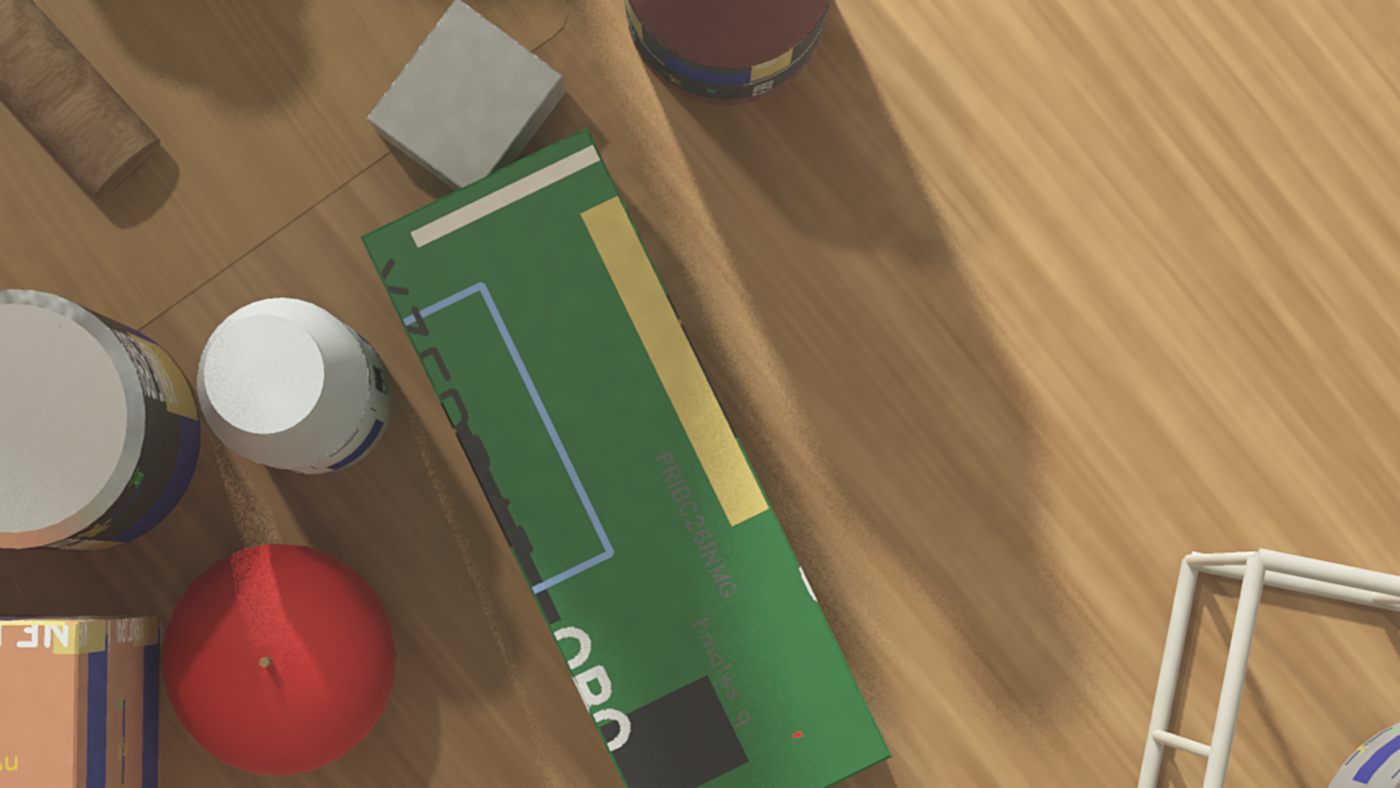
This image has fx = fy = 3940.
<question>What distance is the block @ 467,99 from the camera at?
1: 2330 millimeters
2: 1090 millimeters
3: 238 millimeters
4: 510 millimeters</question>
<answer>2</answer>
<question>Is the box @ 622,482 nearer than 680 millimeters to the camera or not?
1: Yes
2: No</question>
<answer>2</answer>
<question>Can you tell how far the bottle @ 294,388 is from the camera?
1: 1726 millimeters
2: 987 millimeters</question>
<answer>2</answer>
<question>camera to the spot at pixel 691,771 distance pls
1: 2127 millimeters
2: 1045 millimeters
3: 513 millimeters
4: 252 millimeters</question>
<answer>2</answer>
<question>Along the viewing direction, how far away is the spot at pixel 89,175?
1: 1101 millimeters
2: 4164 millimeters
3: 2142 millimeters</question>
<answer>1</answer>
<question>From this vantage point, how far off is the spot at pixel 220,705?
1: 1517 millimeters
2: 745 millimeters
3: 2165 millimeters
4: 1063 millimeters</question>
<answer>4</answer>
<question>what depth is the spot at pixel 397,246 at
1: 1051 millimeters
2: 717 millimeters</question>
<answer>1</answer>
